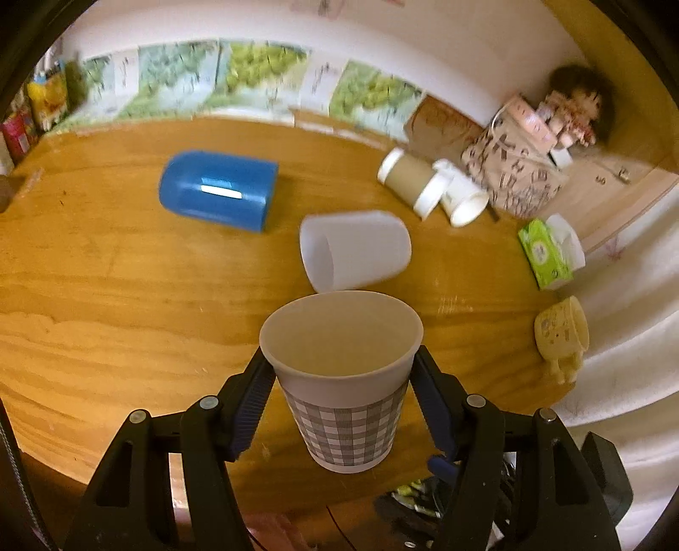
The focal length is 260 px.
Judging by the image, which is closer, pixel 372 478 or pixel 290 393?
pixel 290 393

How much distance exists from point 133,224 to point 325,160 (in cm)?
24.6

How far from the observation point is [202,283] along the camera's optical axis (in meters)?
0.199

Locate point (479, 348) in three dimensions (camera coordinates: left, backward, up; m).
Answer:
(-0.170, -0.278, -0.079)

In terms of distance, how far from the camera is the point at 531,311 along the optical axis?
36.0 cm

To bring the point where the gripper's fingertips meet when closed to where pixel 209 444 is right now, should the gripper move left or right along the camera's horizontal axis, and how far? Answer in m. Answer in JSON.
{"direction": "left", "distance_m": 0.036}

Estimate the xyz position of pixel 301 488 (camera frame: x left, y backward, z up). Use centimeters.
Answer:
(2.9, -15.6, -16.0)

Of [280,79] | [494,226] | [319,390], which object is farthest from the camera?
[494,226]

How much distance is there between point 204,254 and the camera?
20.9cm

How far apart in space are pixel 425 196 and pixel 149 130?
383 millimetres

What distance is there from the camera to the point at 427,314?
26.9 cm

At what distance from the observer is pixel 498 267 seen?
0.364 m

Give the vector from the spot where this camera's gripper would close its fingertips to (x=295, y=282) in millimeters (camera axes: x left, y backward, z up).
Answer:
(39, -100, 36)

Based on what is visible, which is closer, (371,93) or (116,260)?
(116,260)

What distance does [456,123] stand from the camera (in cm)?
42.5

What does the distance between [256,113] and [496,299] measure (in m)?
0.448

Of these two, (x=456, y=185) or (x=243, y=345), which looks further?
(x=456, y=185)

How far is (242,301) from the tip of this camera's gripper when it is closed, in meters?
0.111

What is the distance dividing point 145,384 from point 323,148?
346 mm

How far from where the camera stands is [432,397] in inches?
3.22

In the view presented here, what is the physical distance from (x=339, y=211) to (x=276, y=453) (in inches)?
9.74

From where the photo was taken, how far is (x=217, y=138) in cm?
27.4

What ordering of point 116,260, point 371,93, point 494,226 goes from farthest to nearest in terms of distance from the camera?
point 494,226, point 371,93, point 116,260

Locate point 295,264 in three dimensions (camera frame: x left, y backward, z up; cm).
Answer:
(4.0, -23.8, 1.8)

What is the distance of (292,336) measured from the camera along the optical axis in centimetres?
11.4

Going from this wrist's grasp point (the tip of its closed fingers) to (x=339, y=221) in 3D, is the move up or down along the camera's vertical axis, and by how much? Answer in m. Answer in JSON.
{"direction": "up", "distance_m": 0.085}

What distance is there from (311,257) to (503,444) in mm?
199
